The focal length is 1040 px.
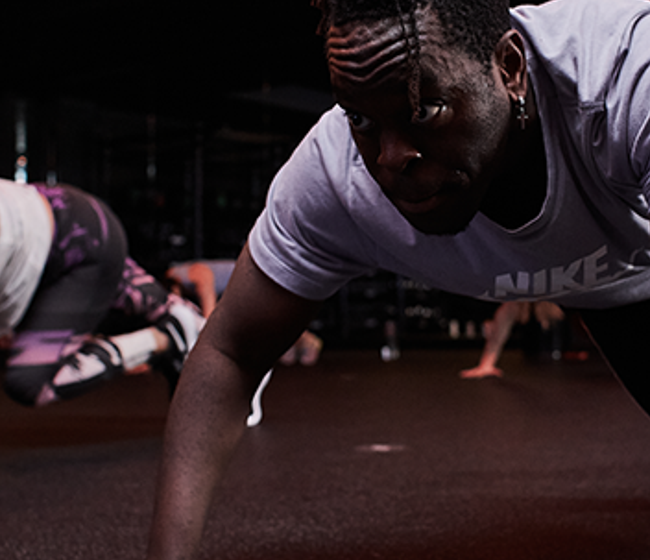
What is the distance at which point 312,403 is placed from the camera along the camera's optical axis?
357 centimetres

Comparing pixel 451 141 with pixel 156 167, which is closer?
pixel 451 141

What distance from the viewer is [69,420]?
10.7 ft

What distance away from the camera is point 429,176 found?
0.83 m

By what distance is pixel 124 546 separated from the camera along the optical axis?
4.76 ft

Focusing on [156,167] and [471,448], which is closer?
[471,448]

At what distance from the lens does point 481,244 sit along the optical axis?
99cm

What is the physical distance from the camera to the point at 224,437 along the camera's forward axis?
110 centimetres

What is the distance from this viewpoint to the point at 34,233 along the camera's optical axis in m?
2.31

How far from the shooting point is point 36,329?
2449 millimetres

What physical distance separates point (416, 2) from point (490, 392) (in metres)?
3.18

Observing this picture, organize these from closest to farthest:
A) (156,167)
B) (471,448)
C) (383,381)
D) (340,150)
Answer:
(340,150)
(471,448)
(383,381)
(156,167)

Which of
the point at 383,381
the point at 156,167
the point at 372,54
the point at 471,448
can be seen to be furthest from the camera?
the point at 156,167

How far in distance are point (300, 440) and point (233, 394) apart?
5.01 ft

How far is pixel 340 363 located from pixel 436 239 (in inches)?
192

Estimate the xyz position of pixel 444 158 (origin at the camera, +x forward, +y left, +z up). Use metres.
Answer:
(0.82, -0.10, 0.10)

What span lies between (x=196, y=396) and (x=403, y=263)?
258mm

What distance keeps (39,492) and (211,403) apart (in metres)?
0.98

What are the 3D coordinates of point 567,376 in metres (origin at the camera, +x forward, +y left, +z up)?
(4.58, -1.08, -0.42)

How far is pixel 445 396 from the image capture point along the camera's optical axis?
3768 millimetres

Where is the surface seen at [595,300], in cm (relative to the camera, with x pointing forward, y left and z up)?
(120, -31, -2)

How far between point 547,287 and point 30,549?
2.68 ft

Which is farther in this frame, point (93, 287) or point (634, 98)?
point (93, 287)
